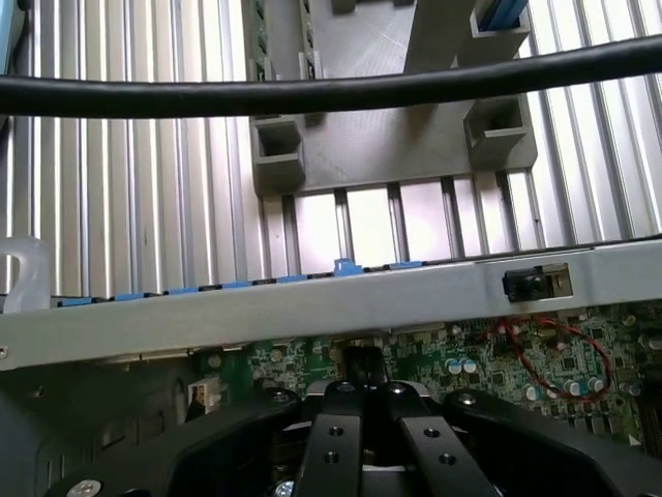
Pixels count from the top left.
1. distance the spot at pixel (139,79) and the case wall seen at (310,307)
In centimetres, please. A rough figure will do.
around 30 cm
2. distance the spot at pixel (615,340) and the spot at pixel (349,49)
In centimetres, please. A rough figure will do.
around 28 cm
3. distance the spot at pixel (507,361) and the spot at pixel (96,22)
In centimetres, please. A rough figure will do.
around 41 cm
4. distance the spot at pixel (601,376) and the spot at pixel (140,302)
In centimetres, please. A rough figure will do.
around 27 cm
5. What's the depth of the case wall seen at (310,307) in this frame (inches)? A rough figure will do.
around 5 in
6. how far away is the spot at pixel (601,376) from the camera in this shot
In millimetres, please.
around 255 mm
